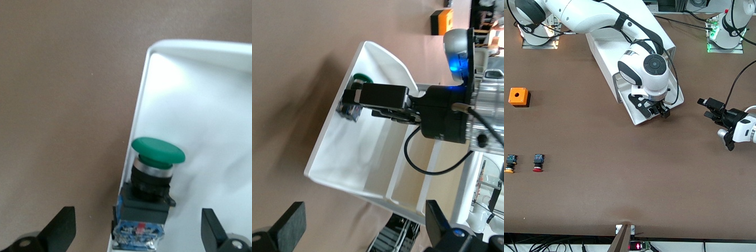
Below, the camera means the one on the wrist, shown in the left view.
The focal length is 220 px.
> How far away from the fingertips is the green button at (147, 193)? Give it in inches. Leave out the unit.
0.7
